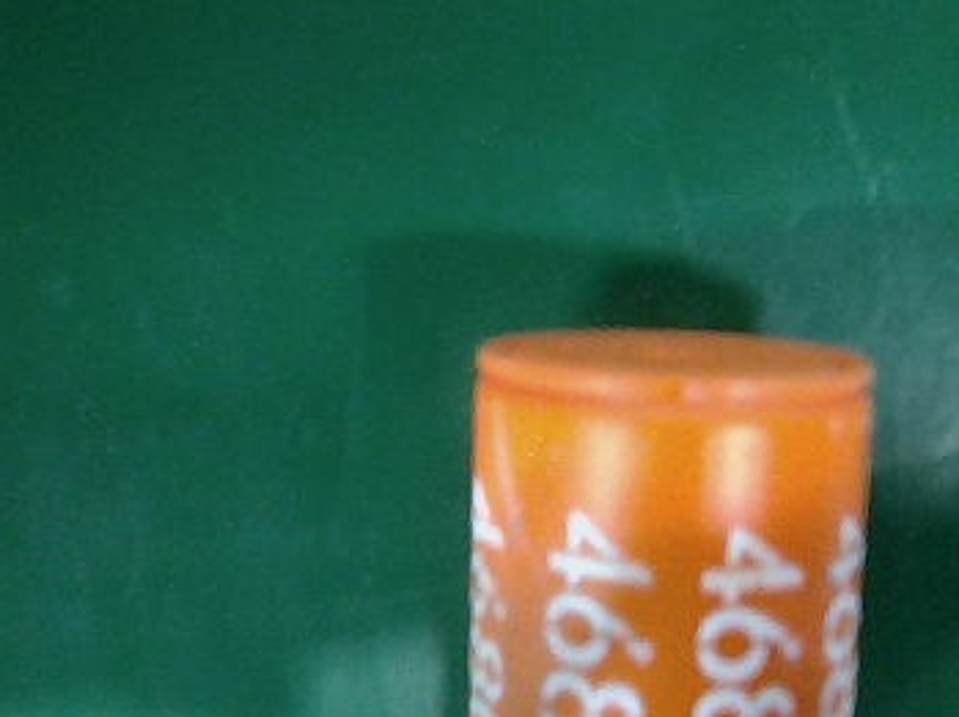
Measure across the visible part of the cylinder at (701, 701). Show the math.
True size ≈ 4.4 cm
Edge pixels: (471, 693), (852, 707)
Size in the image = sqrt((852 - 471)^2 + (707 - 693)^2) = 381 px
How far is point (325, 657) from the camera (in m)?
0.171
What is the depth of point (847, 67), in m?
0.162
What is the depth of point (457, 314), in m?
0.164
